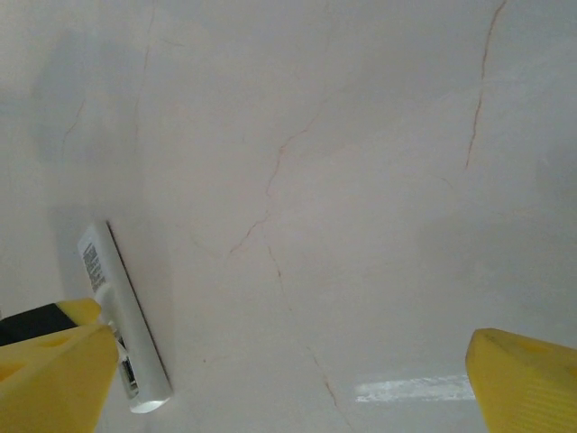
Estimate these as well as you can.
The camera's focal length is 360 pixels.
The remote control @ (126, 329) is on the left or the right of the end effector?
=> left
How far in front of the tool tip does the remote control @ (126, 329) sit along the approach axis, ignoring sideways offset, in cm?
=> 16.6
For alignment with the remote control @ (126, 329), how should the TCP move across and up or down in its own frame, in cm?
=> left: 14.6, then down: 16.0
